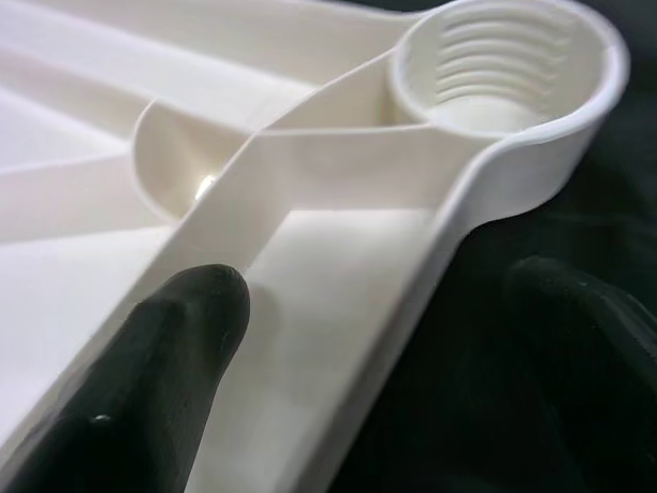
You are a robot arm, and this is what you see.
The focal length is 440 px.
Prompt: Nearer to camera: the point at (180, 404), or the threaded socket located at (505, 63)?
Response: point at (180, 404)

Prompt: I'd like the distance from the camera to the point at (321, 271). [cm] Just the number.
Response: 11.9

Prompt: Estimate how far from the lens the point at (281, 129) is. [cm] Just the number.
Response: 12.0

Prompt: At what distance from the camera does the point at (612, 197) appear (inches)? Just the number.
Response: 4.5

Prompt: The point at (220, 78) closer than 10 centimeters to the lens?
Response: no

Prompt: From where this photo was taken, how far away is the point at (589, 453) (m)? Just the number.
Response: 0.068

